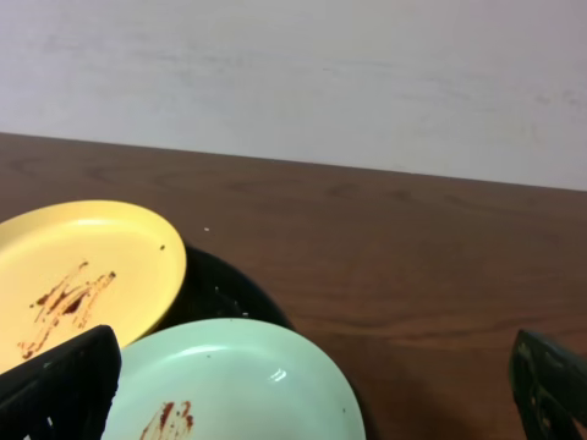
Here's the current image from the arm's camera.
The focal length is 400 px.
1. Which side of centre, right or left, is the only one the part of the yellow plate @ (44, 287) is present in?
Left.
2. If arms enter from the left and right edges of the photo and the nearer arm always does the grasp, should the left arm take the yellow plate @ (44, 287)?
Yes.
